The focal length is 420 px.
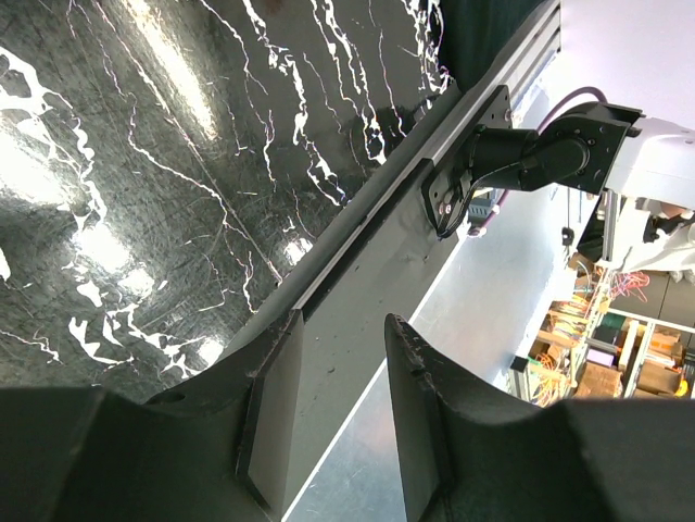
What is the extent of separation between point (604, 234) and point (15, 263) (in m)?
1.491

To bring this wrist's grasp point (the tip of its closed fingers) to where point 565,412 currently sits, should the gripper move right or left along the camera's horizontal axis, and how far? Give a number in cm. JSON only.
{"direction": "right", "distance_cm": 2.0}

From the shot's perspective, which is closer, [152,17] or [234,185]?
[152,17]

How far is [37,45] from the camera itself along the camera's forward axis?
0.168 metres

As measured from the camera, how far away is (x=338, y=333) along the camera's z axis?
0.357 m

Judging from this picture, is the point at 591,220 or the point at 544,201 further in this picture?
the point at 591,220

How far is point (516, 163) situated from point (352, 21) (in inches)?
8.37

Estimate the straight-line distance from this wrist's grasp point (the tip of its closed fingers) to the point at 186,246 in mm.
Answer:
129

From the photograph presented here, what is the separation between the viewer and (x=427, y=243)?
439 millimetres

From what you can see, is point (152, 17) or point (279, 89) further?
point (279, 89)

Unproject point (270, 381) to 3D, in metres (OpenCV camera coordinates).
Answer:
(-0.016, 0.024, 0.088)

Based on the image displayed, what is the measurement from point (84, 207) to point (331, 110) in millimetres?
175

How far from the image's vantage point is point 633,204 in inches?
49.73

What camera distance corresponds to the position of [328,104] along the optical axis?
0.296 meters

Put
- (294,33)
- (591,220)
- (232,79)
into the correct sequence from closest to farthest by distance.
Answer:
(232,79) < (294,33) < (591,220)

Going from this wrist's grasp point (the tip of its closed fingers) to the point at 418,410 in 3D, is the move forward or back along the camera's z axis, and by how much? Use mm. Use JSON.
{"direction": "back", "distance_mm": 64}

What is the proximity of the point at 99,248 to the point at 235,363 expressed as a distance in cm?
14.7

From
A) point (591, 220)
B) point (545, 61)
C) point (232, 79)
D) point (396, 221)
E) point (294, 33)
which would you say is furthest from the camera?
point (591, 220)

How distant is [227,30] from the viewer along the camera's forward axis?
0.228 meters

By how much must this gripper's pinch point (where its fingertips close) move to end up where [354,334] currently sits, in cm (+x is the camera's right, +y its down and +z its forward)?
(0.7, 4.2, 22.6)

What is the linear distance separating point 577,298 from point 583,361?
0.594m

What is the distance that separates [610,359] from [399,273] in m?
3.862

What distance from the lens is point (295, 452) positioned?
345mm

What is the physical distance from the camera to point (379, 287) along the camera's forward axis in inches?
15.32

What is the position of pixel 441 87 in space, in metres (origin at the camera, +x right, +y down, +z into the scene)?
(0.088, -0.170, 0.404)

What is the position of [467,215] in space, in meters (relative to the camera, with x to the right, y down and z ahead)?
(0.142, -0.059, 0.510)

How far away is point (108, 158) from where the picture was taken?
196 mm
